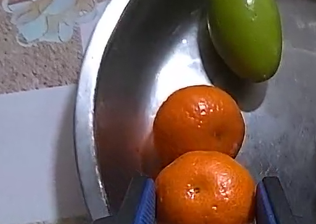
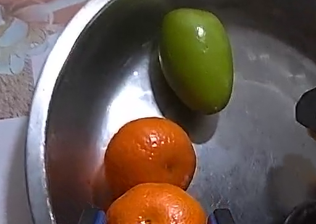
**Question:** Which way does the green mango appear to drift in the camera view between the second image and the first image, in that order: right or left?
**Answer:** right

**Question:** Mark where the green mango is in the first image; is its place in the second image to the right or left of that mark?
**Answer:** left

